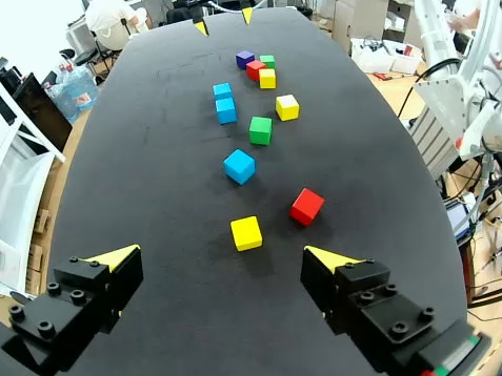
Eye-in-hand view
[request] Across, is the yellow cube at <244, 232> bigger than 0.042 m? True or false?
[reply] false
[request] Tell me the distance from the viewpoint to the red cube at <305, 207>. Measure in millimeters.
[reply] ~246 mm
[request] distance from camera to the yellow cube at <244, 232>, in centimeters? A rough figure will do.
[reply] ~24 cm
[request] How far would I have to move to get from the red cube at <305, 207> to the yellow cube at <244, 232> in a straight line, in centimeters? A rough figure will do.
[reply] ~8 cm
